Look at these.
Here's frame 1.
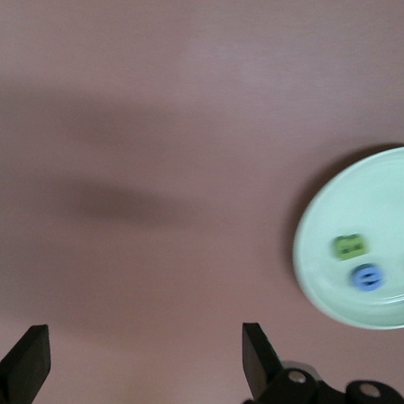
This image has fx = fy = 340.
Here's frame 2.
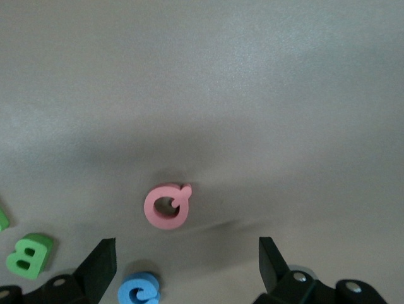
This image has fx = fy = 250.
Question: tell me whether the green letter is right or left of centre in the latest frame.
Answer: left

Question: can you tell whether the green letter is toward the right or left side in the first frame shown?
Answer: right

